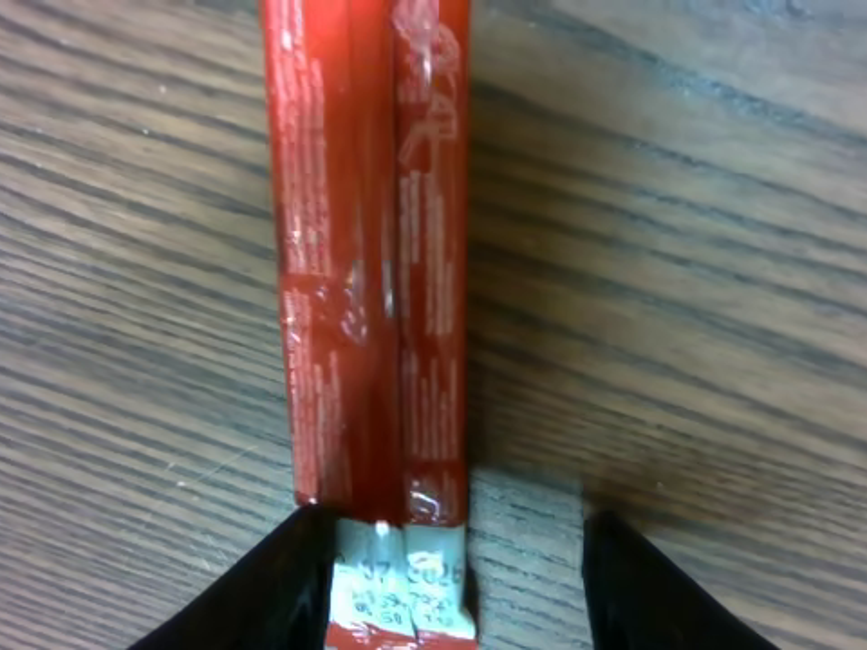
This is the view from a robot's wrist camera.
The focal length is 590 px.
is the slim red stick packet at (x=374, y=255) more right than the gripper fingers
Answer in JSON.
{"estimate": false}
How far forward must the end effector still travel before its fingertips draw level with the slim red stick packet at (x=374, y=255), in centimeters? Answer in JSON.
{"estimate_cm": 1.1}
